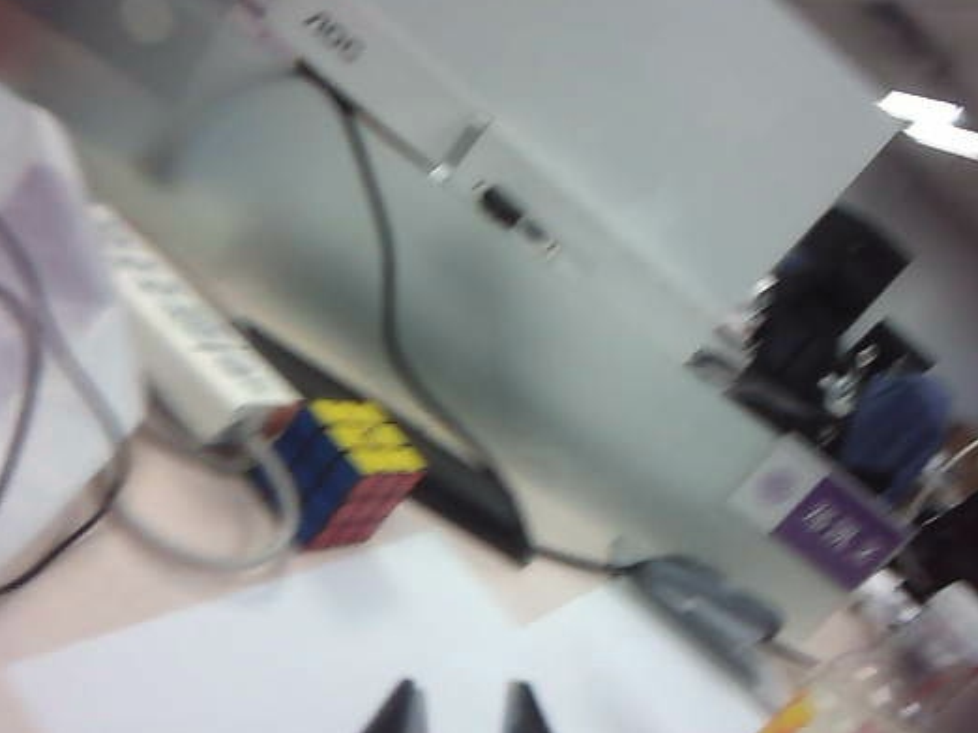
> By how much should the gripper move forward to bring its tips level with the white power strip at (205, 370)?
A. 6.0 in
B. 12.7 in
B
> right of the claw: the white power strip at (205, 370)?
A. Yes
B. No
B
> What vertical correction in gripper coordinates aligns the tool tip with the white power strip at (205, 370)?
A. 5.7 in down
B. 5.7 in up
A
